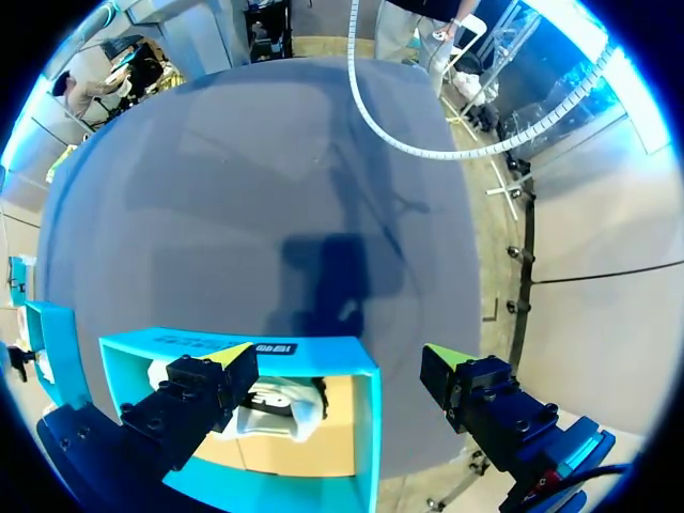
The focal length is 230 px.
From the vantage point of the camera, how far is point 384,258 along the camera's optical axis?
0.34 metres

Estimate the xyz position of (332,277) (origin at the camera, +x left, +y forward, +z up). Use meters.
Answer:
(0.011, 0.336, -0.023)

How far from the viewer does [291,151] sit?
35.8 cm

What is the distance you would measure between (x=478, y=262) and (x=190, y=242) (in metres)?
0.51

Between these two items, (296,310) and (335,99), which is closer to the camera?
(296,310)

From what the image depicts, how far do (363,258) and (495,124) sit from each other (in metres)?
1.92

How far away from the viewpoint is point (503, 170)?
1318mm

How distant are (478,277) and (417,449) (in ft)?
1.16

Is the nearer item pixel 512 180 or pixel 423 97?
pixel 423 97

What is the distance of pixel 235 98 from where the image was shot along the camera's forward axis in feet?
1.21

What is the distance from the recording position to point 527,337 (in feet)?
3.38

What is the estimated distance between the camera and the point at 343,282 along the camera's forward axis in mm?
336

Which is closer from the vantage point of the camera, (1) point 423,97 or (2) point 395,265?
(2) point 395,265

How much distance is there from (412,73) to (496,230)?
1.20 m

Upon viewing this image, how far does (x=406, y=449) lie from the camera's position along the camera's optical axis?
304mm

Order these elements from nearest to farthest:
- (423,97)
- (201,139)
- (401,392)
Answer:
1. (401,392)
2. (201,139)
3. (423,97)

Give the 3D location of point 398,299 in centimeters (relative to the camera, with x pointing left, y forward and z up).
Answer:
(-8.9, 33.9, -5.9)

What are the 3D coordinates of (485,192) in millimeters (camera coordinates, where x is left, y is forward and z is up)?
(-986, 1253, 468)

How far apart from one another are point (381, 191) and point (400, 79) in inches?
13.57

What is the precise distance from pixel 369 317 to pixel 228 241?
252mm

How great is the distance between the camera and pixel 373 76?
402mm

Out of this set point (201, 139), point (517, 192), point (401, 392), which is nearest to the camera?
point (401, 392)

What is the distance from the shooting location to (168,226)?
0.33m
